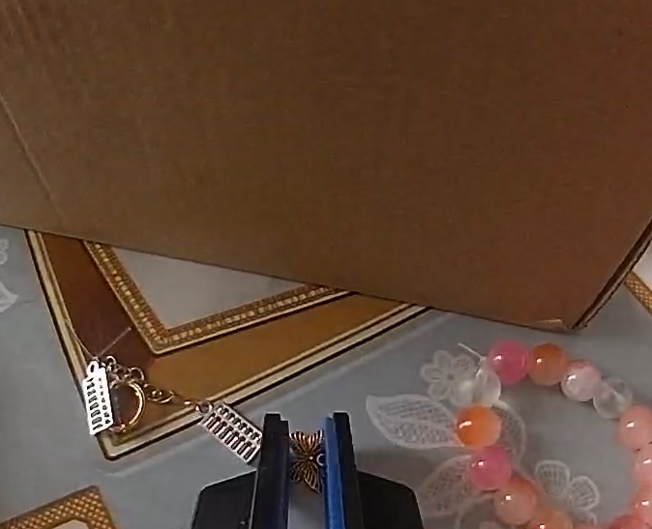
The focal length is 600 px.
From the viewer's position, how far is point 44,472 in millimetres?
120

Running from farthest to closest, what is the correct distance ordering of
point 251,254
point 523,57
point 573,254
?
point 251,254, point 573,254, point 523,57

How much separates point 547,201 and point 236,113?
0.059 m

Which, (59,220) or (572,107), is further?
(59,220)

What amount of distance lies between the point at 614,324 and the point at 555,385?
0.087 ft

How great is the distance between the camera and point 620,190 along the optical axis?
0.320ft

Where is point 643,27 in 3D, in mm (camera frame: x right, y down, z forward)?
(45, -34, 70)

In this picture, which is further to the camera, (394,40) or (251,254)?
(251,254)

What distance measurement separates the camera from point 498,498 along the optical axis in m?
0.114

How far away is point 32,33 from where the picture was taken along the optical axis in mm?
95

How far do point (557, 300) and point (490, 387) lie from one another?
1.01 inches

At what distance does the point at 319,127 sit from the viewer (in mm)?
103

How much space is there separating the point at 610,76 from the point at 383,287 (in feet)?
0.254

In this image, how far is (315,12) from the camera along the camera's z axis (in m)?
0.082

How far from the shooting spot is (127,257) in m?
0.155

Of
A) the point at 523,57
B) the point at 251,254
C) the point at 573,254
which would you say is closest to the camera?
the point at 523,57

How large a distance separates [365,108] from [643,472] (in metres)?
0.100

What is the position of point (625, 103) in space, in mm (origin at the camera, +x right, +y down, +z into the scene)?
(47, -25, 82)

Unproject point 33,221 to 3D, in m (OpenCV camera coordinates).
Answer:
(-0.083, -0.013, 0.154)

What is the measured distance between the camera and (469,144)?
0.098 metres

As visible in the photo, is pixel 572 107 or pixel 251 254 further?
pixel 251 254

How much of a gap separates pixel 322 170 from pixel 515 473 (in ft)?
0.249

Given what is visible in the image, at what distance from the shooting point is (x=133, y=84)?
4.02 inches
